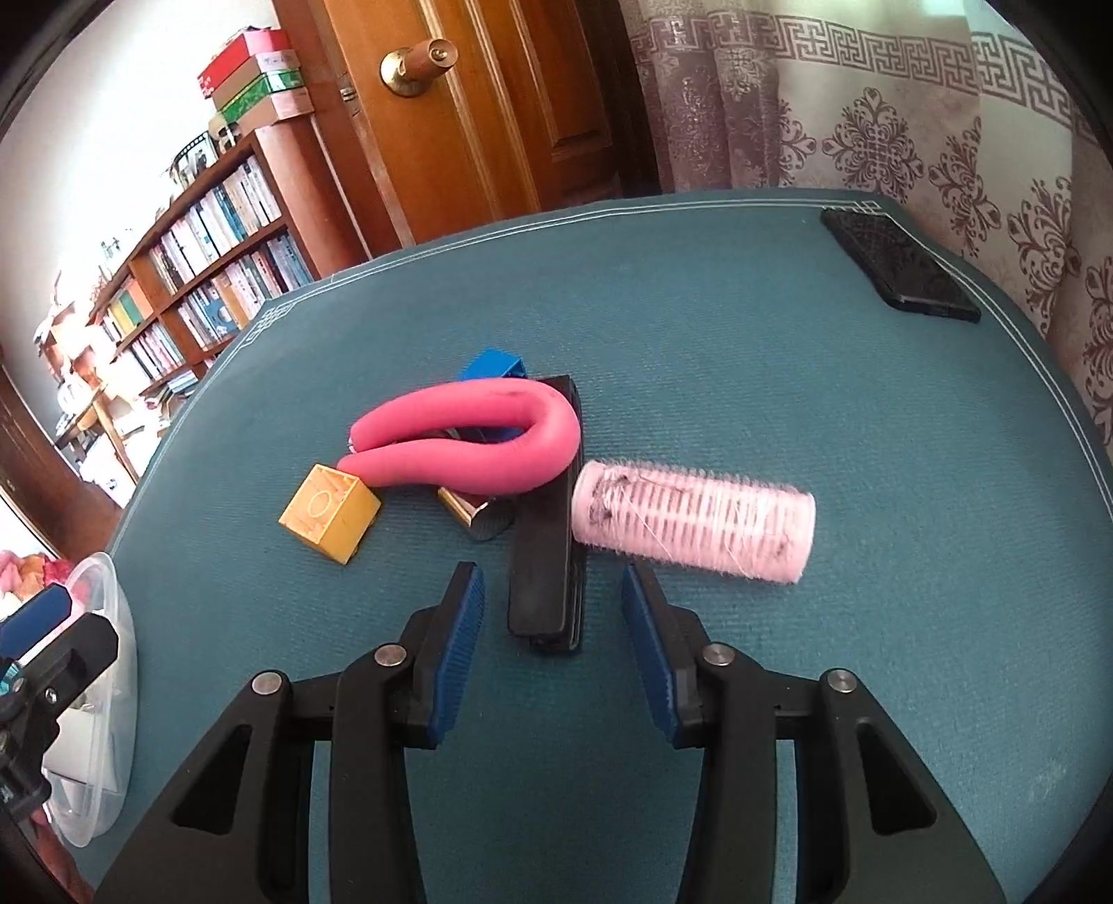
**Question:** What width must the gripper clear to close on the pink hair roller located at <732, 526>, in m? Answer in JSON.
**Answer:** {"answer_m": 0.027}

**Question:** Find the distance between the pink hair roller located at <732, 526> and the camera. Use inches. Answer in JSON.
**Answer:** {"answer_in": 4.2}

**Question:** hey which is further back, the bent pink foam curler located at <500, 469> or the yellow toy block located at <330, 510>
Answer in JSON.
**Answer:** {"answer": "yellow toy block"}

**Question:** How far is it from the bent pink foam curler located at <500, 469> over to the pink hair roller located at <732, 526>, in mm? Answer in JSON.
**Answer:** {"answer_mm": 66}

